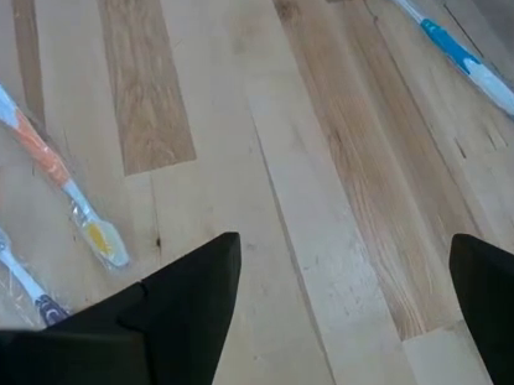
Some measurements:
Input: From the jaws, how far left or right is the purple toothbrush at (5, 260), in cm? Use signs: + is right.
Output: -18.1
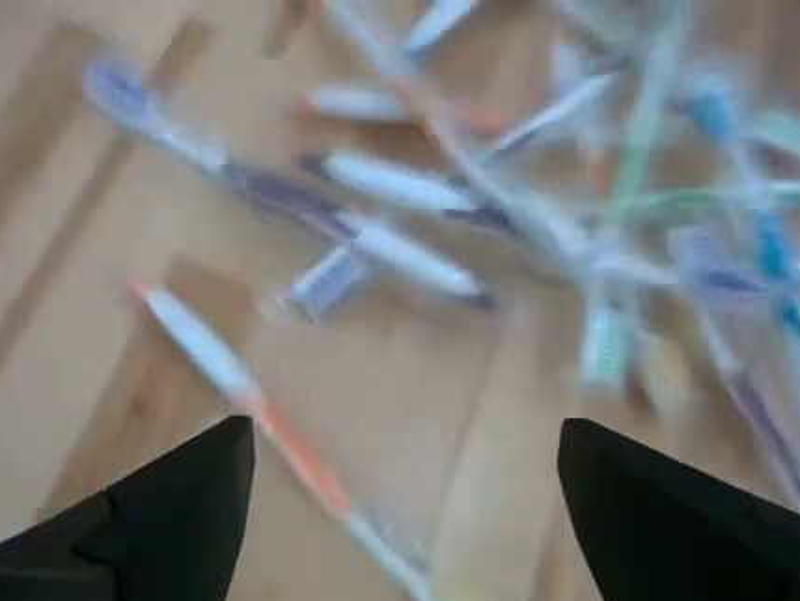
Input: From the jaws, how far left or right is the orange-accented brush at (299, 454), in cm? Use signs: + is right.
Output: -3.1
